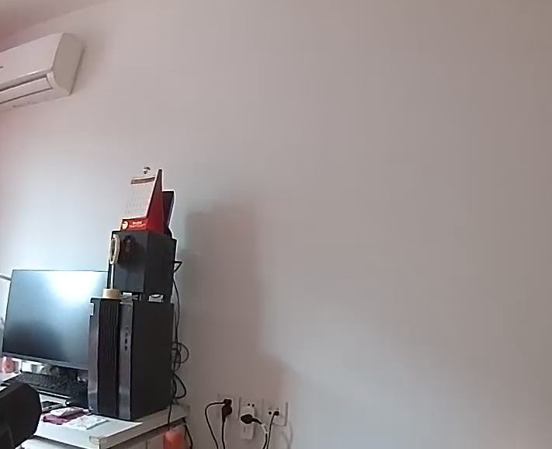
At what distance from the camera does the point at x=131, y=146 appear, in m?
1.95

Tell me the distance between the camera and the point at x=193, y=180. Use m.
1.82

Let me know the depth of the point at x=335, y=178. Use m.
1.67

Compute the depth of the point at x=112, y=179 in camera coordinates. Use m.
1.94

I'm checking: the point at x=493, y=377 further than 0.8 metres from the camera? Answer yes or no.
Yes.

Give me the depth of the point at x=181, y=426. Use m.
1.57

Please tell me the depth of the point at x=463, y=221 as seen from the camera. Use m.
1.51

